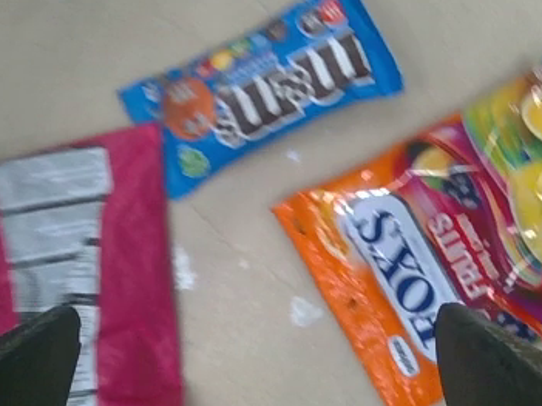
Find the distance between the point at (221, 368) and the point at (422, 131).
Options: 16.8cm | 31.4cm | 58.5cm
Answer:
16.8cm
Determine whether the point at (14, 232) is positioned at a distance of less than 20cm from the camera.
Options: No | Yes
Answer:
No
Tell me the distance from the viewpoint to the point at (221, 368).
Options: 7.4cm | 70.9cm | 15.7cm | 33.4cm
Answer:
33.4cm
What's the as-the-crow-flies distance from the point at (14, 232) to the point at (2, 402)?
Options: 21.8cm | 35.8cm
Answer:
21.8cm
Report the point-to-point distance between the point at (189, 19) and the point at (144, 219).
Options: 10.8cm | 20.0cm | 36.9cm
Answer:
10.8cm
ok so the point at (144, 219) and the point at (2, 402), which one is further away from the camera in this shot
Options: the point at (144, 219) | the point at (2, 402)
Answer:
the point at (144, 219)
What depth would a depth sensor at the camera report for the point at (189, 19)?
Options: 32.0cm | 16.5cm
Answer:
32.0cm
